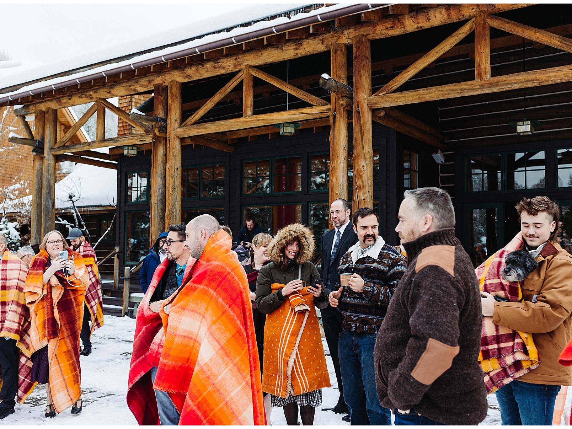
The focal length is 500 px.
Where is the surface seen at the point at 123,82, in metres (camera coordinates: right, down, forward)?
(-3.32, -2.69, 10.19)

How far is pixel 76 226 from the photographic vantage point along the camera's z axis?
60.2 ft

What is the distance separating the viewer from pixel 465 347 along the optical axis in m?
2.22

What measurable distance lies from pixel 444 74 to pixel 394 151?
2.21m

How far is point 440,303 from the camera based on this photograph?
2126 mm

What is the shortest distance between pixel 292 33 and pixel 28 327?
5.60 metres

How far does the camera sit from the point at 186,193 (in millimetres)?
14258

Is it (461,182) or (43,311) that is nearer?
(43,311)

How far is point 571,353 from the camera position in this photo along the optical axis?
7.38 ft

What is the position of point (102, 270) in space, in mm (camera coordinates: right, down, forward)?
(-6748, 2071, 18435)

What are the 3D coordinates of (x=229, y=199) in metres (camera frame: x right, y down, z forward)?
(-1.50, -0.40, 13.24)

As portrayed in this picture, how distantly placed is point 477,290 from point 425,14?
18.2 feet

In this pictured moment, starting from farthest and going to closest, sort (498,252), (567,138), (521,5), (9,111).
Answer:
(9,111)
(567,138)
(521,5)
(498,252)

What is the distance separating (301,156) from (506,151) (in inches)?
180

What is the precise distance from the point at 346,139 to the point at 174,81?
3.95m

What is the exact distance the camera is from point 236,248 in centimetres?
794

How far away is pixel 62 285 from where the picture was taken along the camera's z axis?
5125 mm

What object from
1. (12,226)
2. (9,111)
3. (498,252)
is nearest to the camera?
(498,252)

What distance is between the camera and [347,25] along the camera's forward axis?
753 cm

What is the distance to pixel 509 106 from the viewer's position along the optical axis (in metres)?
10.7

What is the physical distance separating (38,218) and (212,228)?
394 inches

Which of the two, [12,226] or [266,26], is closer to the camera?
[266,26]

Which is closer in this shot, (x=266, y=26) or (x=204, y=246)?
(x=204, y=246)
